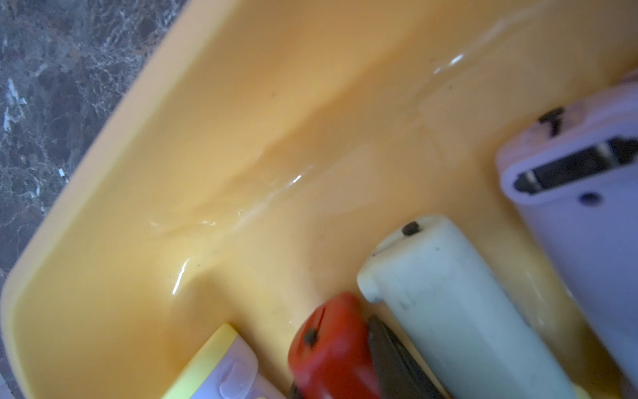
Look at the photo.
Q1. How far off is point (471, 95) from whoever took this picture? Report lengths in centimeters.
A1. 8.2

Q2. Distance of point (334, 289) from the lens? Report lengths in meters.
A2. 0.109

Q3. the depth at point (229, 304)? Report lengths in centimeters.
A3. 12.2

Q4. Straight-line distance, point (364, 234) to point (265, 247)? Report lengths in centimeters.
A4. 5.0

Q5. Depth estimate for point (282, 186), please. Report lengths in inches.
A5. 4.1

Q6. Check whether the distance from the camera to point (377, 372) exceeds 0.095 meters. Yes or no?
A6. No.

